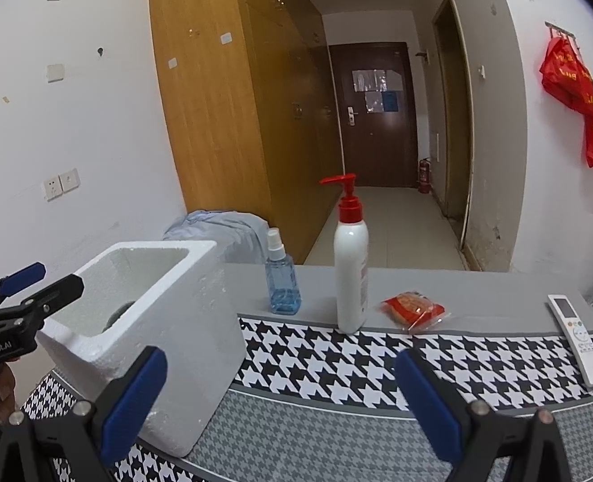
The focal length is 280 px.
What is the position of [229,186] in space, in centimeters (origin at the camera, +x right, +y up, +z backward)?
(-36.8, 31.0, -148.5)

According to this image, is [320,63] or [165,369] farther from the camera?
[320,63]

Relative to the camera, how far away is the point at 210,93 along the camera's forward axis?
125.6 cm

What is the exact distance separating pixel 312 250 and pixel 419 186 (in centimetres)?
204.4

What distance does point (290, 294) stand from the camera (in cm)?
39.1

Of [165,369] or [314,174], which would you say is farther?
[314,174]

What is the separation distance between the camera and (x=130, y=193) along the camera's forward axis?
47.27 inches

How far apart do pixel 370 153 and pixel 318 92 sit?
1.319m

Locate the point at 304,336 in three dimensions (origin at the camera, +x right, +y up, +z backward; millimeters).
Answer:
(12, -127, -353)

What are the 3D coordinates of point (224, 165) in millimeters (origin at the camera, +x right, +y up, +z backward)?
(-389, 417, -1435)

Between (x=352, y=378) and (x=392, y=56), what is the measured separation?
3.822m

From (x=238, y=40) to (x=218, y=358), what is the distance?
1.415 meters

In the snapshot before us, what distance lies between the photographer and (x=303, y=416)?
0.241 m

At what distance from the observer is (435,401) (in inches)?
2.71

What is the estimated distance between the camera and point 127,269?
31.2 cm

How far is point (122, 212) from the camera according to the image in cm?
115.6

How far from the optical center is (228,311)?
285 mm

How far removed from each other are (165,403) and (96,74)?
1452 mm

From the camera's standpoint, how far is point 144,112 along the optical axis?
1227 mm

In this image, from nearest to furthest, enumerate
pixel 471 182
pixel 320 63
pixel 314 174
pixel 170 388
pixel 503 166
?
pixel 170 388
pixel 503 166
pixel 471 182
pixel 314 174
pixel 320 63

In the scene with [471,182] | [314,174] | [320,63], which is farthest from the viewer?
[320,63]

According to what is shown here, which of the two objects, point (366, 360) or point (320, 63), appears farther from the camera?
point (320, 63)

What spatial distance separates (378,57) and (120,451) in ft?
12.940
